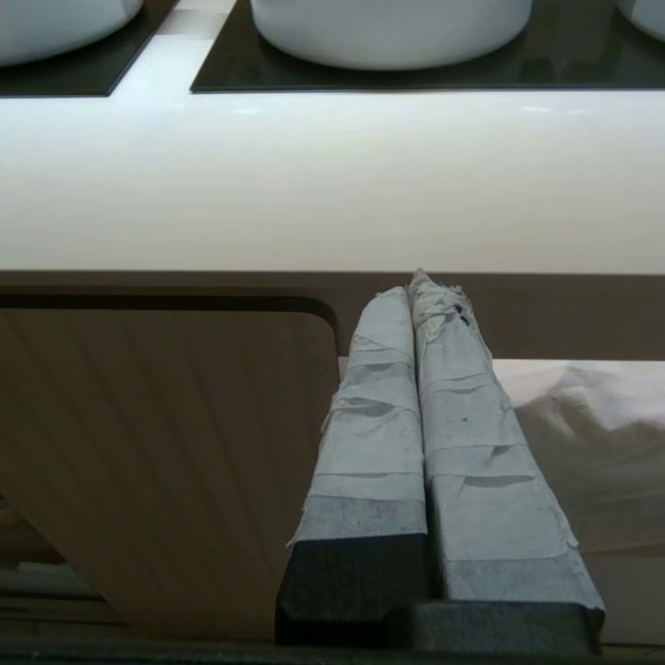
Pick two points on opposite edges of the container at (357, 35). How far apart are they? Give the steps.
Real span ≈ 26.3 cm
Opposite edges: (262, 35), (516, 35)
Span in pixels = 516 − 262 = 254 px
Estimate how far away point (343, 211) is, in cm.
42.4
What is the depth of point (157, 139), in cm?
51.0
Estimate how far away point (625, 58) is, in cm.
58.6
